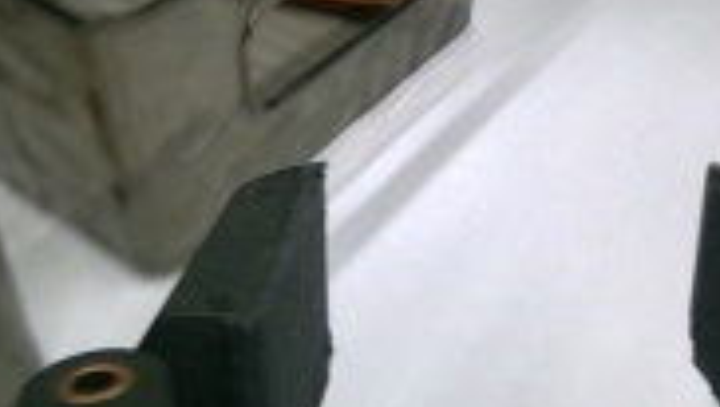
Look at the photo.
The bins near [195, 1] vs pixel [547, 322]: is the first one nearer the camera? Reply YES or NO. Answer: YES
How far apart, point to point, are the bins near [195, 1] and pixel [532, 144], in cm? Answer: The vector from the bins near [195, 1] to pixel [532, 144] has a length of 11.9 cm.
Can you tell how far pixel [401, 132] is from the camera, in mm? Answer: In this image, the depth of pixel [401, 132] is roughly 259 mm.
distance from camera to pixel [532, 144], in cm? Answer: The camera sees pixel [532, 144] at a depth of 25.6 cm.
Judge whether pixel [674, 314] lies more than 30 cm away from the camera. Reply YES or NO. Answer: NO
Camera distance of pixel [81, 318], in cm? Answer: The camera is separated from pixel [81, 318] by 21.2 cm.
